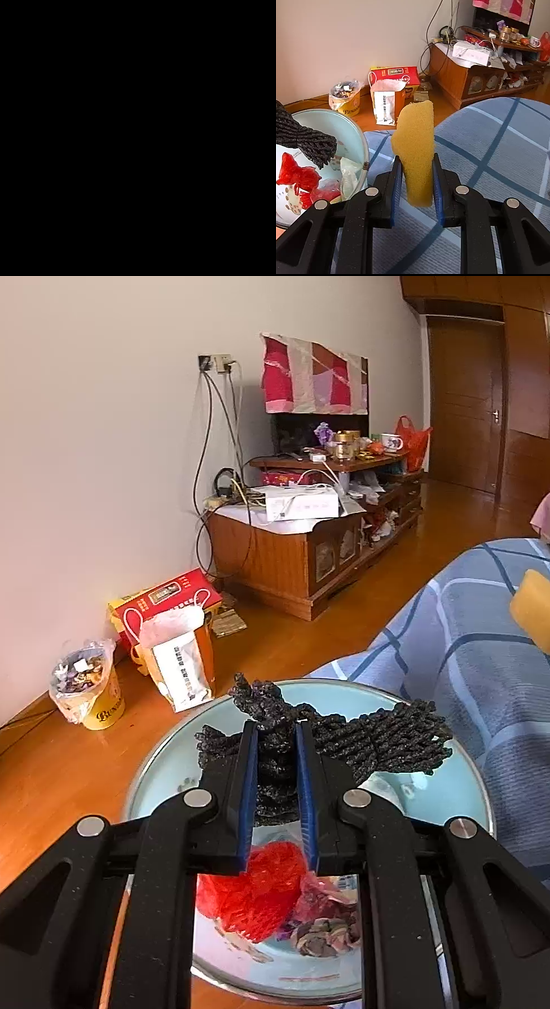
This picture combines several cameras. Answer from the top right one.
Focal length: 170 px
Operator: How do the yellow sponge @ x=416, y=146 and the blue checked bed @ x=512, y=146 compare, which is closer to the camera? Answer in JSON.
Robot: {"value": "yellow sponge"}
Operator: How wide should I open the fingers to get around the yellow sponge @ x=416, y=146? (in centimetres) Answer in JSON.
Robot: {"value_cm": 2.7}
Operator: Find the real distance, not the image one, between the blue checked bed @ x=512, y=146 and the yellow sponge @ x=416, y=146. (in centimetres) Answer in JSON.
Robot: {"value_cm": 19.8}
